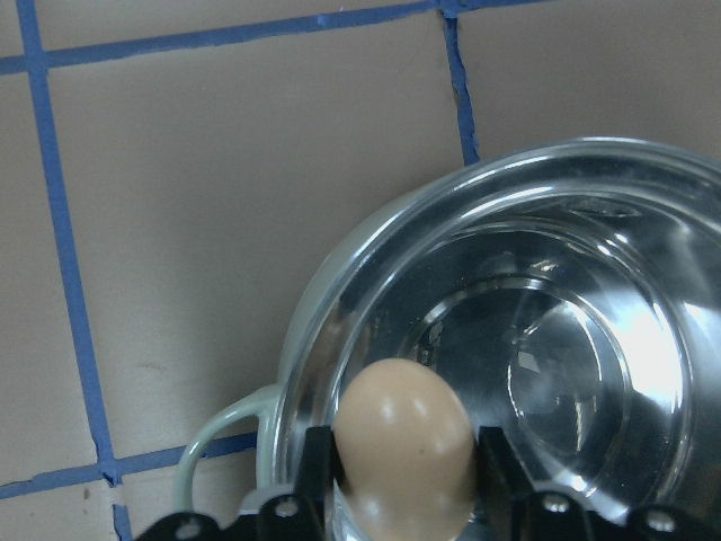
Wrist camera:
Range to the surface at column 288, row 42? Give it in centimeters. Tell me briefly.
Maybe 31.0 cm.
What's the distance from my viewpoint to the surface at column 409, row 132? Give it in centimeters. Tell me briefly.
Roughly 31.7 cm from the viewpoint.
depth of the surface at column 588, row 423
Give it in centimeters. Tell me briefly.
The depth is 28.8 cm.
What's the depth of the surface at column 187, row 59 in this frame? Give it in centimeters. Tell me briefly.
The camera is 30.5 cm from the surface at column 187, row 59.
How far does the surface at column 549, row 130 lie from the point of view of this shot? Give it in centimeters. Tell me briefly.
About 32.5 cm from the camera.
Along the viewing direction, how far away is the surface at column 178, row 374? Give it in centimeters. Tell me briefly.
Looks like 30.6 cm.
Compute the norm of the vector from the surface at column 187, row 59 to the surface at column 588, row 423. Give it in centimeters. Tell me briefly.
Best guess: 30.8 cm.
